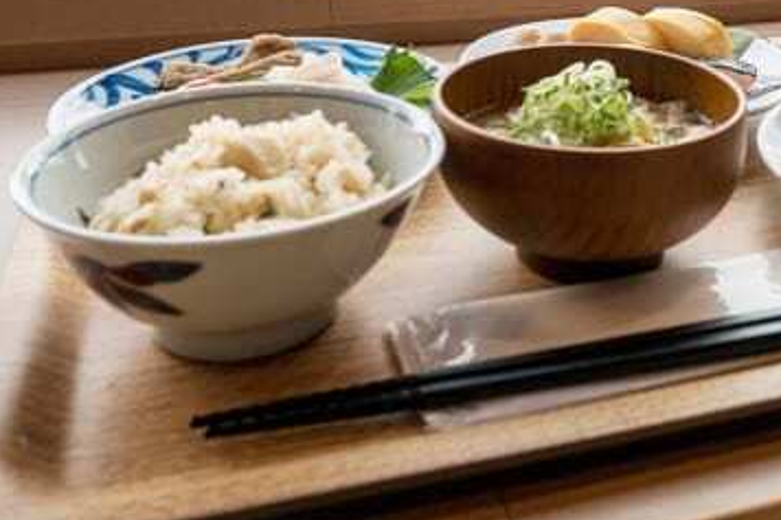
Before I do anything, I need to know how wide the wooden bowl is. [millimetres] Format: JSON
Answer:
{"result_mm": 99}
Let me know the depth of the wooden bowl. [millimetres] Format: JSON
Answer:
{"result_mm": 578}
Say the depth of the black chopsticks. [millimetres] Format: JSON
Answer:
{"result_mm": 554}
